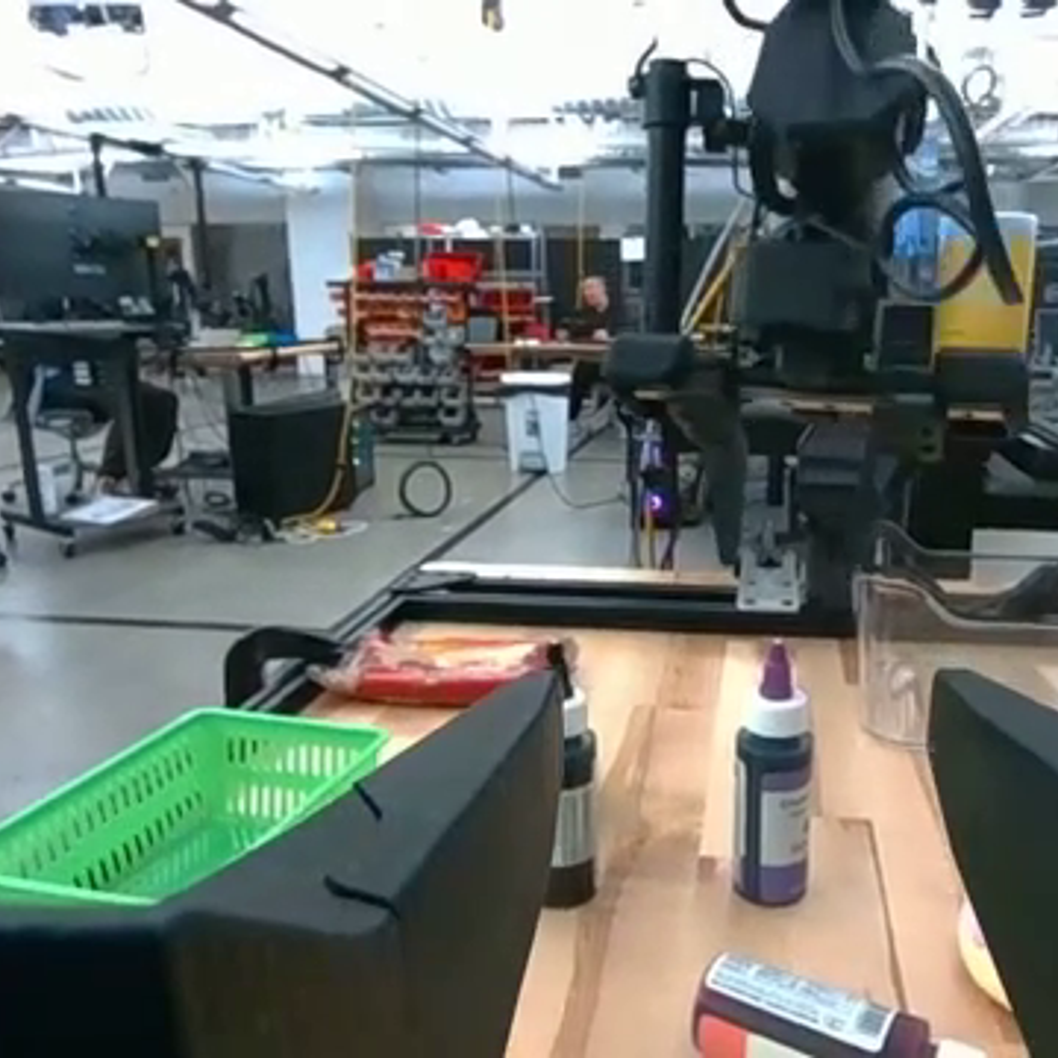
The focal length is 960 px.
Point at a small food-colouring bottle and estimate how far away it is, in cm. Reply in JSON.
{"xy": [765, 1012], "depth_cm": 31.8}
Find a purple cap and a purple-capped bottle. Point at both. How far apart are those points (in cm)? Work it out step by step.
Purple cap: at (780, 677), depth ~ 41.8 cm
Purple-capped bottle: at (771, 739), depth ~ 40.8 cm
Offset across the image ~ 2.6 cm
Depth offset = 41.8 - 40.8 = 1.0 cm
Distance = sqrt(offset across the image**2 + depth offset**2) = sqrt(2.6**2 + 1.0**2) = 2.8 cm
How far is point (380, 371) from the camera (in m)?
5.300
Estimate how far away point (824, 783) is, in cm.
53.7
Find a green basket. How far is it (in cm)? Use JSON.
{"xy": [198, 794], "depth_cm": 46.8}
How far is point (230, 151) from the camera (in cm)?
495.0
